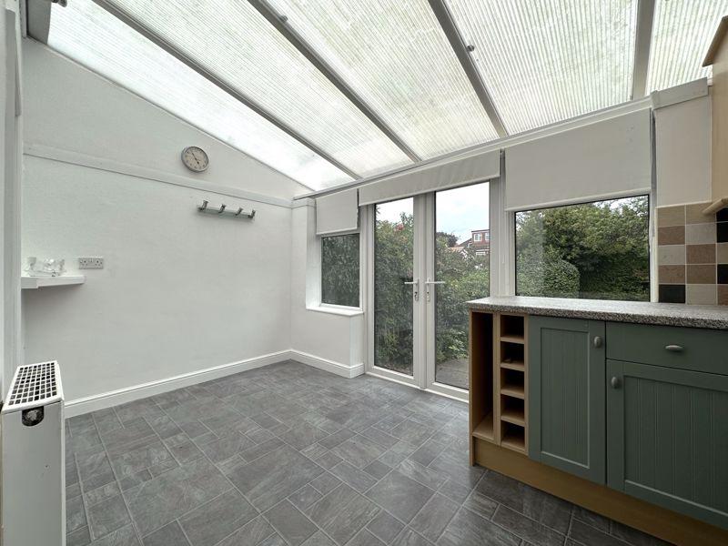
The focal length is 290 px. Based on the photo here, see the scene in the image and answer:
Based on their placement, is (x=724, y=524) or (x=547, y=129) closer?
(x=724, y=524)

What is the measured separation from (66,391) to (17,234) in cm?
142

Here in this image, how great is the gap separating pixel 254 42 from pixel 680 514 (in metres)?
3.58

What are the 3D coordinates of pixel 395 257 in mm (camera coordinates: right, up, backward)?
(346, 176, -3186)

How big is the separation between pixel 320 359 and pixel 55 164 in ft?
9.91

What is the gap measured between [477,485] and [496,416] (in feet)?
1.25

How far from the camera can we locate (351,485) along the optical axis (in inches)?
63.3

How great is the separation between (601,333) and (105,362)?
143 inches

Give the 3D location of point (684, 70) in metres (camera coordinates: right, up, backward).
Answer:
(1.82, 1.15, -1.64)

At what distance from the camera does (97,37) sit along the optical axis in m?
2.31

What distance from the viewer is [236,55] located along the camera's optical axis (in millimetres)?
2219

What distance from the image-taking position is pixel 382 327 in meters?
3.31

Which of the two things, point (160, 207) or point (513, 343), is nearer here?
point (513, 343)

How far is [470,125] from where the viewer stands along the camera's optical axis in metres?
2.34

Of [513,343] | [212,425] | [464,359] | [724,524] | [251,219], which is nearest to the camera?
[724,524]

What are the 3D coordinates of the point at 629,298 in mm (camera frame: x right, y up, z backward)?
(1730, -163, -1885)

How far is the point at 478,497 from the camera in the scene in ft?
4.99

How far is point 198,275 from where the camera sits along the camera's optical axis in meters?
3.12

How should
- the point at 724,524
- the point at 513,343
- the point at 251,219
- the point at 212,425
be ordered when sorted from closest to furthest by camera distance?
the point at 724,524
the point at 513,343
the point at 212,425
the point at 251,219

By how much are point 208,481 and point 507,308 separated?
1963 mm

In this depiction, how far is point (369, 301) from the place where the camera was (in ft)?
11.1

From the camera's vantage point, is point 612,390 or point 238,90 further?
point 238,90

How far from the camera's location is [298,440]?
2.04 metres
